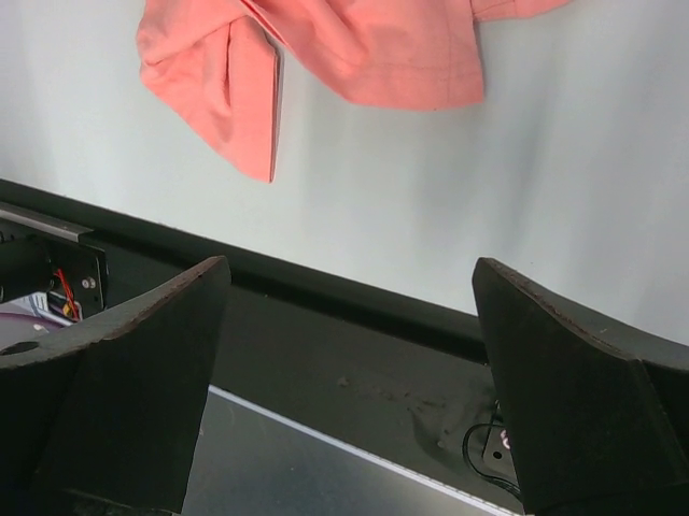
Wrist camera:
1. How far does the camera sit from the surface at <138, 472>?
Estimated at 9.5 cm.
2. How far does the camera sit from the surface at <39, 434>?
Estimated at 6.6 cm.
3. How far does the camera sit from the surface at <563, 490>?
Estimated at 8.8 cm.
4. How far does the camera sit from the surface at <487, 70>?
Estimated at 25.8 cm.
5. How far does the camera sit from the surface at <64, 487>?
Estimated at 7.3 cm.
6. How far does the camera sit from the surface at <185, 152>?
Estimated at 36.8 cm.
